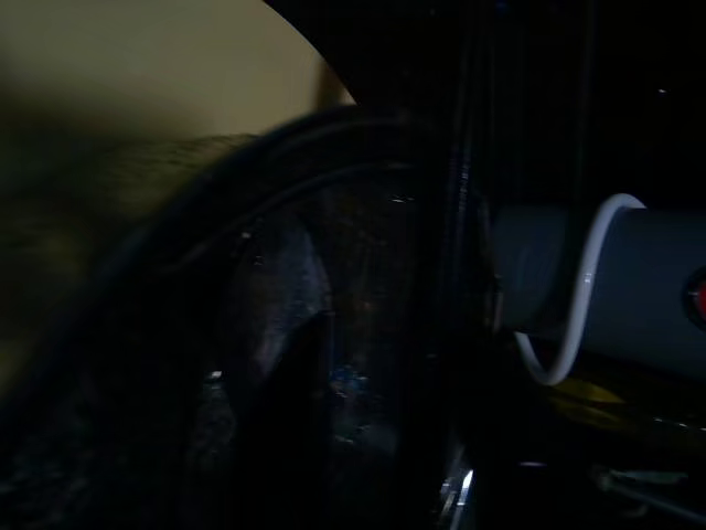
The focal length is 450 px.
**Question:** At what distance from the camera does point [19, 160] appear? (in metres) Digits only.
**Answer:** 0.104

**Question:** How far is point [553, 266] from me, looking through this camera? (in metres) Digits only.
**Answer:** 0.337

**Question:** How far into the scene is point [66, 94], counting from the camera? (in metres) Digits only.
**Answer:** 0.108

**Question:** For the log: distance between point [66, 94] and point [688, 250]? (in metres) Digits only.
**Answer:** 0.347

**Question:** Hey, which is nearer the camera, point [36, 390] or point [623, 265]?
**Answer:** point [36, 390]

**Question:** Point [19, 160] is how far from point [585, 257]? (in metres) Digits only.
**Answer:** 0.327

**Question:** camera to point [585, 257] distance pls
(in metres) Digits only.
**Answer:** 0.319

